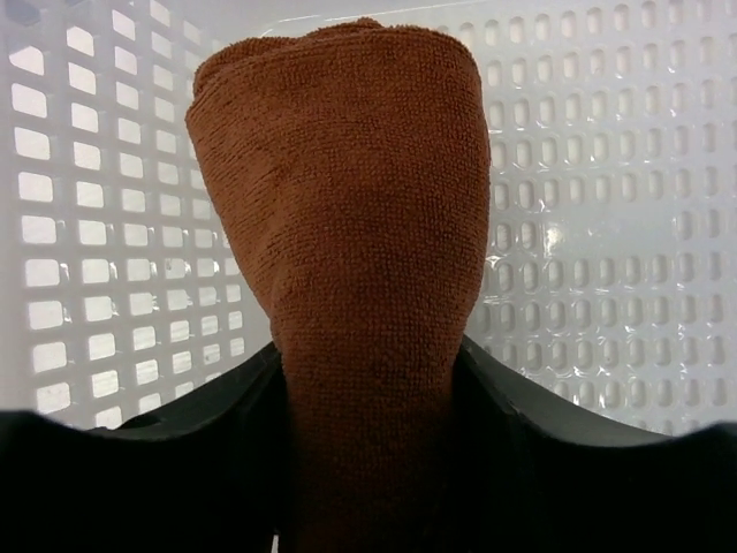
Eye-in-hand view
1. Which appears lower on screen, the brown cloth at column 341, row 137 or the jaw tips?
The jaw tips
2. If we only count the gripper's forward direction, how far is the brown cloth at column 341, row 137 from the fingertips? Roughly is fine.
Approximately 1 cm
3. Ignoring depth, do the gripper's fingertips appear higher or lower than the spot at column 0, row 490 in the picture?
Higher
